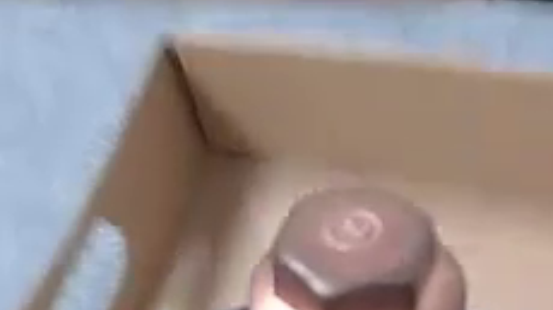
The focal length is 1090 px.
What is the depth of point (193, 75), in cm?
40.0
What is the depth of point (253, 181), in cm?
42.0
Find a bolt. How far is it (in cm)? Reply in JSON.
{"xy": [354, 248], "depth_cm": 11.3}
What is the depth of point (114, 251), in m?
0.407
